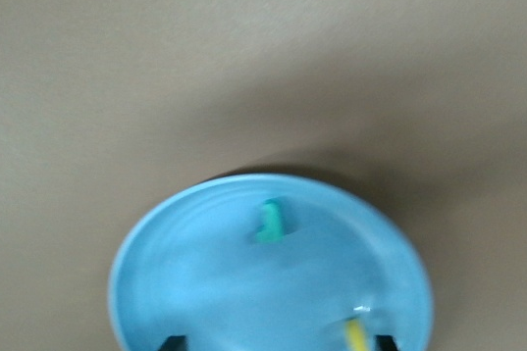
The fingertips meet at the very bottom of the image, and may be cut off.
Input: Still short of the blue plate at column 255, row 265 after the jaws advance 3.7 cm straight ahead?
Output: Yep.
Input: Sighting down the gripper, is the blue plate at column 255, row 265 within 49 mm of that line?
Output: Yep.
